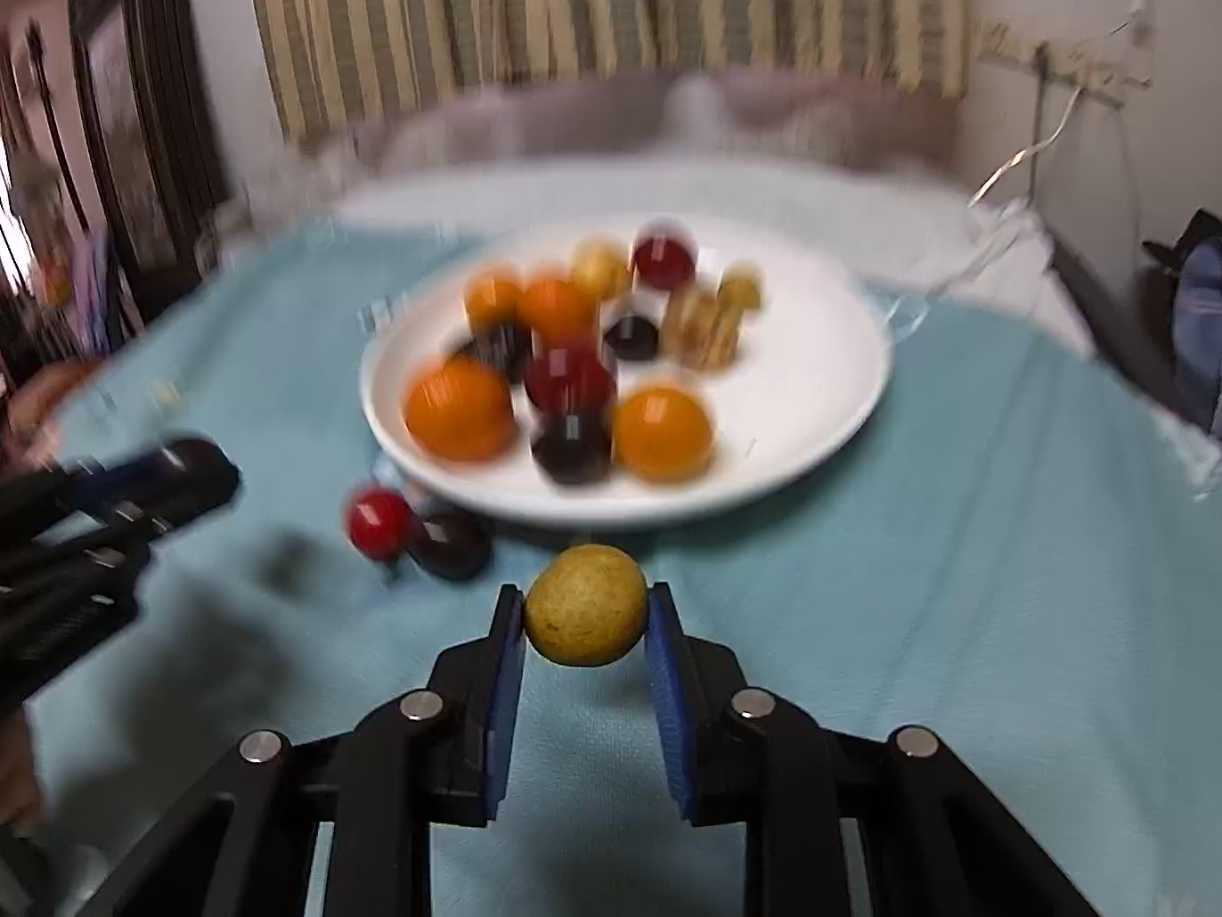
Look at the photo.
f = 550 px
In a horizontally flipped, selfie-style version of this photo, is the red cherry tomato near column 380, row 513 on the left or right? right
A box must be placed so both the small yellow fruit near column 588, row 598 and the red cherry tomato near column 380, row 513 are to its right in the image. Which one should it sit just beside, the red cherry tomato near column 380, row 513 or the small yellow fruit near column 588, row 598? the red cherry tomato
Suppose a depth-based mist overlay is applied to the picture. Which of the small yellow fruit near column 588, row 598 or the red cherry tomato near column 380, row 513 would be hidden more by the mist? the red cherry tomato
